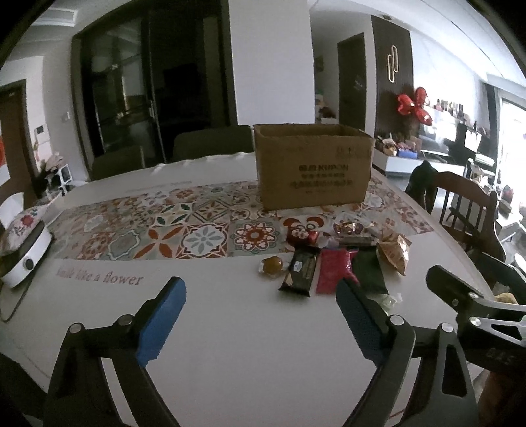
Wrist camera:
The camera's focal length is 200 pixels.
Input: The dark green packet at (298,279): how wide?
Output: ~35 millimetres
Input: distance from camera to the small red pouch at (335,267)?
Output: ~246 millimetres
